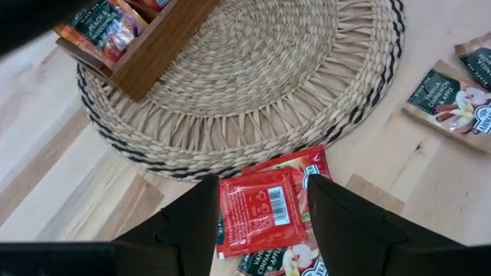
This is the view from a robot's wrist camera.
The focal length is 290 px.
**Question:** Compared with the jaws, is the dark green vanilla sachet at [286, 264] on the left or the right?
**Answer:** right

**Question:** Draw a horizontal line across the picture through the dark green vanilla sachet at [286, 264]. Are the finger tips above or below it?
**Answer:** above

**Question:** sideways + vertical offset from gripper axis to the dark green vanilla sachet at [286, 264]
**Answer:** right 28 mm; down 118 mm

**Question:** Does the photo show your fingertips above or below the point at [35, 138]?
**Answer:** below

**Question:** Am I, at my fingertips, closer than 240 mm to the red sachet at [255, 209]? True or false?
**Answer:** true

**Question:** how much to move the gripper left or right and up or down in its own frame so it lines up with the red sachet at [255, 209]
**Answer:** right 3 mm; down 82 mm

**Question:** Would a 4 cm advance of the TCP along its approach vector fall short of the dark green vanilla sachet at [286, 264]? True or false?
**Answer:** true

